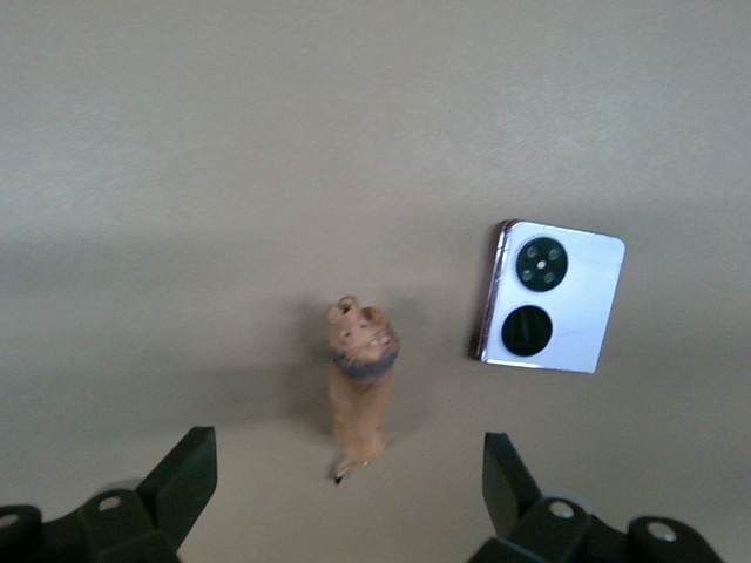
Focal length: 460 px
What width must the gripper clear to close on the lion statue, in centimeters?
3.1 centimeters.

